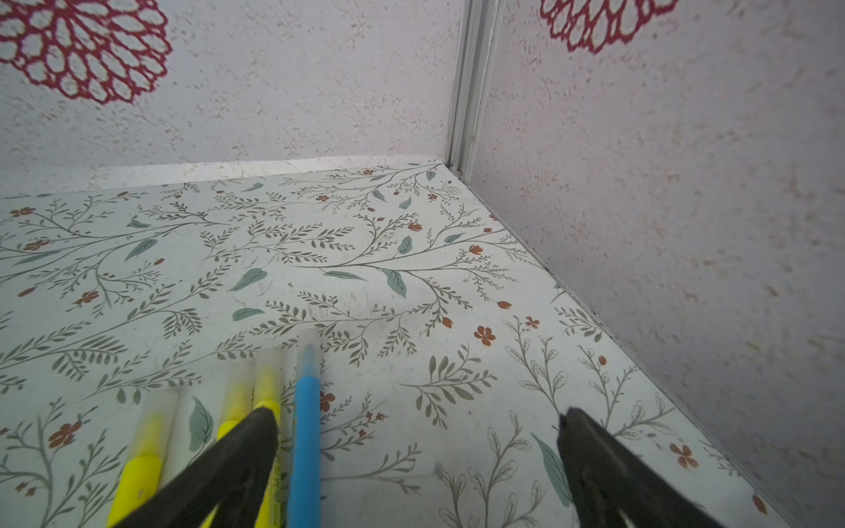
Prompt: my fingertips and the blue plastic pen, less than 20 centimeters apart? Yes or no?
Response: yes

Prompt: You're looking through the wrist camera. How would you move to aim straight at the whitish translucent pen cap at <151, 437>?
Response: left by 14.7 centimeters, down by 6.5 centimeters

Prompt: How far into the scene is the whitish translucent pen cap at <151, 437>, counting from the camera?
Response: 16.1 centimeters

